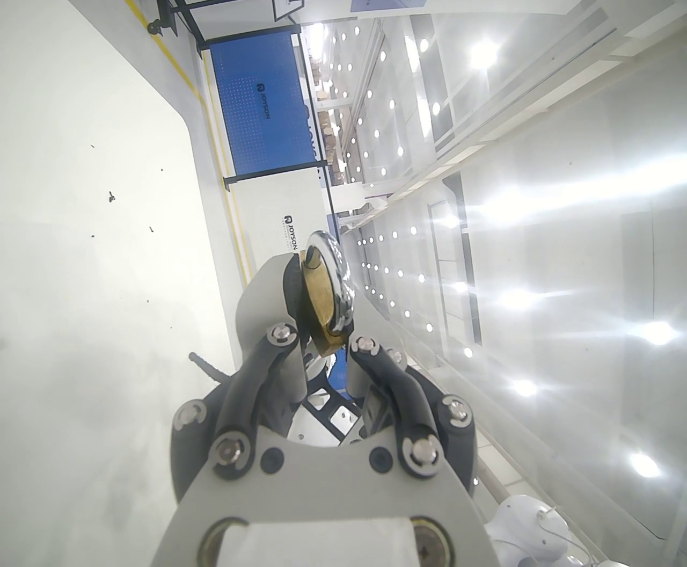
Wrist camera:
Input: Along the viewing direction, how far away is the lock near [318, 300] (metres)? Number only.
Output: 0.109
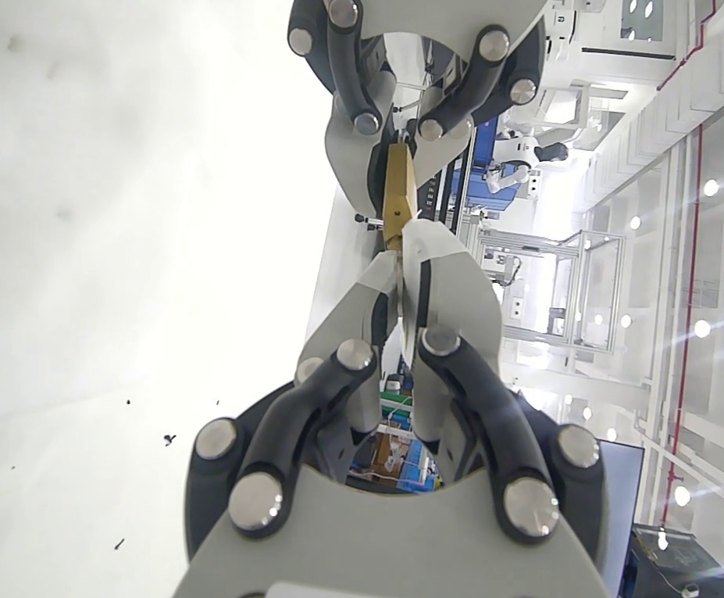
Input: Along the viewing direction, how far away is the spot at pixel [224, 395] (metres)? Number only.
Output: 0.350
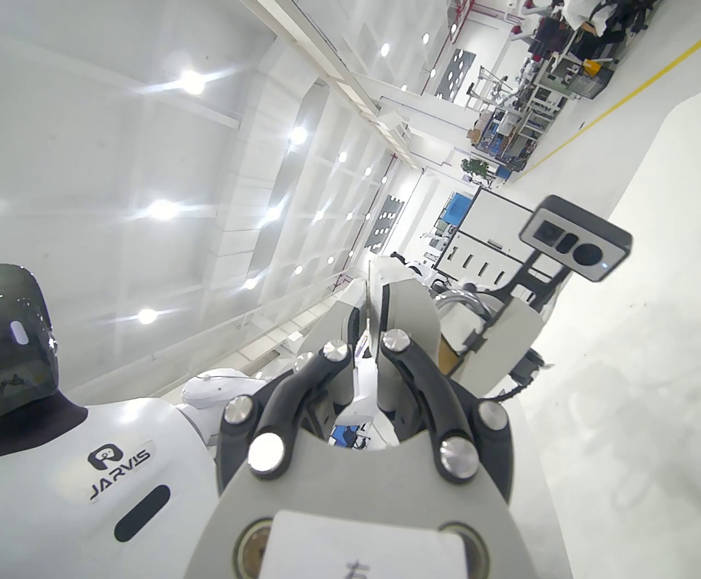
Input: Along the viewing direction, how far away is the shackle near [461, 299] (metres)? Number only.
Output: 0.186
